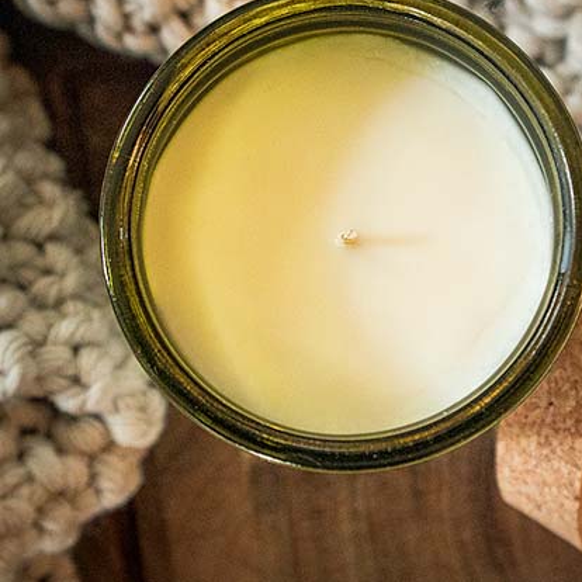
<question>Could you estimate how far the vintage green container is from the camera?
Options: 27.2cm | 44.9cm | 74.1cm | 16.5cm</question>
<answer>27.2cm</answer>
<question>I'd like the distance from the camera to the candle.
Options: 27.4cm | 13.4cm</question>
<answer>27.4cm</answer>
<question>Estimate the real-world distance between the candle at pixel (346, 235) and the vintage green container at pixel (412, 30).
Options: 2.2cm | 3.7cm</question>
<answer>3.7cm</answer>
